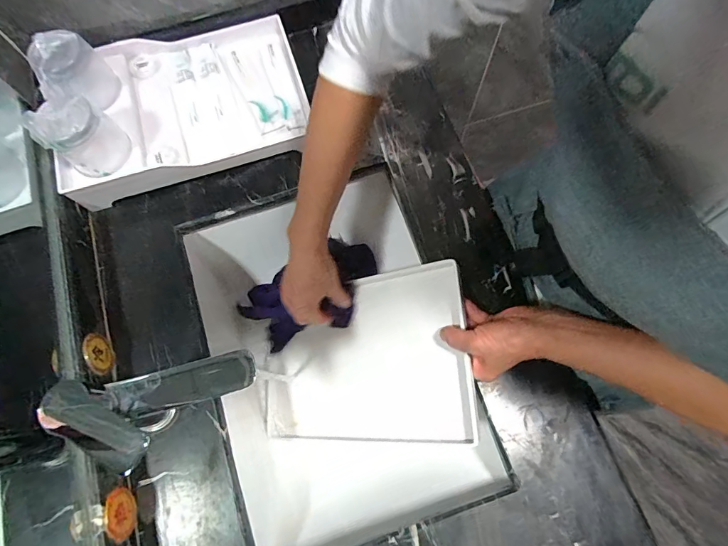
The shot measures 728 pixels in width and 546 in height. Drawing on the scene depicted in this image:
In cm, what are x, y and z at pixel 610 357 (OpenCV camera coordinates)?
(22.6, 7.8, 36.7)

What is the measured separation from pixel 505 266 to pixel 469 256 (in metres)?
0.047

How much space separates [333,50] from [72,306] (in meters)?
0.411

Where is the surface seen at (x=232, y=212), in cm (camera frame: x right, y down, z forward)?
(-18.1, -8.3, 54.9)

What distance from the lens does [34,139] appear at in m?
0.474

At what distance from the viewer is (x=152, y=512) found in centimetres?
44.3

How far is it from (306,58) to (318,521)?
0.688m

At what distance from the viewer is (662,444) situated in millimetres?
571

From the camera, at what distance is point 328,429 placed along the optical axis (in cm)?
54.3

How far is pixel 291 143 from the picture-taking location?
0.544 metres

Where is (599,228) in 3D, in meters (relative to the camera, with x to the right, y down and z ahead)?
(0.164, -0.031, 0.279)

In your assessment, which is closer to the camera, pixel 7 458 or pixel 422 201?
pixel 7 458

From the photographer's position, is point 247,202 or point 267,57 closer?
point 247,202

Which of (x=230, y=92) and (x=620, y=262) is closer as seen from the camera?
(x=620, y=262)

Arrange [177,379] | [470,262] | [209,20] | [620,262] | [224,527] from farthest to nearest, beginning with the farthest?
[209,20]
[470,262]
[224,527]
[177,379]
[620,262]

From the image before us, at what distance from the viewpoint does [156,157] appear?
0.524m

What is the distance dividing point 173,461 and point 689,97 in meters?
0.544

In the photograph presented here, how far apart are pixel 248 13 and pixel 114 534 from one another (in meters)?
0.671

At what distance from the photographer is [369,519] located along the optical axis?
1.613 ft

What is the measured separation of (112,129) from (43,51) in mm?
104

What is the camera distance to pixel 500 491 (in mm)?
446

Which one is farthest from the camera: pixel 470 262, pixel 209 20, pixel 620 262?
pixel 209 20

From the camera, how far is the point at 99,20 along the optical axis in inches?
21.29
